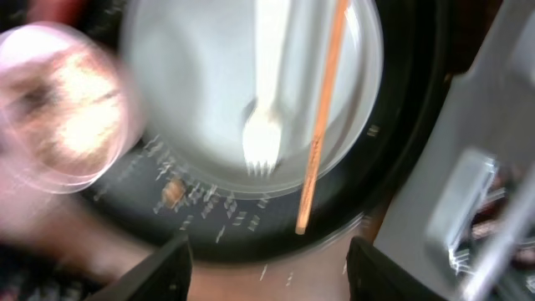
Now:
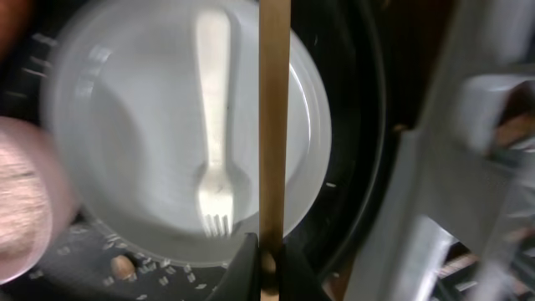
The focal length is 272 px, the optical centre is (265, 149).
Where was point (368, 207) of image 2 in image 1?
[410, 151]
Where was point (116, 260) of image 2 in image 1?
[170, 184]
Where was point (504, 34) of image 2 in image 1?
out of view
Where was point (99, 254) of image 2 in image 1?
[153, 179]
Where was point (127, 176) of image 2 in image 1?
[185, 106]
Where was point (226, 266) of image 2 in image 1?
[265, 200]
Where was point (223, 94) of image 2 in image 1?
[280, 32]
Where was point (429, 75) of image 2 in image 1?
[493, 18]
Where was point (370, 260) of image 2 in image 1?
[407, 202]
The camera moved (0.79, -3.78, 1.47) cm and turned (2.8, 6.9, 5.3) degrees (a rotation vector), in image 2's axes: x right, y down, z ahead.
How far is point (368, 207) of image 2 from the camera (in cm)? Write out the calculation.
In image 1: (410, 151)
Lens distortion: small
Without the rotation = (410, 151) rotated by (-2.8, -6.9, -5.3) degrees = (371, 153)
Shift in y = 153 - 207 = -54 px
Pixels from centre = 153 - 149 = 4 px
Depth = (focal length · move down - pixels from centre · move ahead) / shift = (272 · (-3.78) - 4 · 1.47) / (-54) = (-1028.16 - 5.88) / (-54) = -1034.04 / (-54) = 19.1 cm
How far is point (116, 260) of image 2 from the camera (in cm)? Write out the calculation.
In image 1: (170, 184)
Lens distortion: small
Without the rotation = (170, 184) rotated by (-2.8, -6.9, -5.3) degrees = (135, 211)
Shift in y = 211 - 260 = -49 px
Pixels from centre = 211 - 149 = 62 px
Depth = (focal length · move down - pixels from centre · move ahead) / shift = (272 · (-3.78) - 62 · 1.47) / (-49) = (-1028.16 - 91.14) / (-49) = -1119.3 / (-49) = 22.8 cm
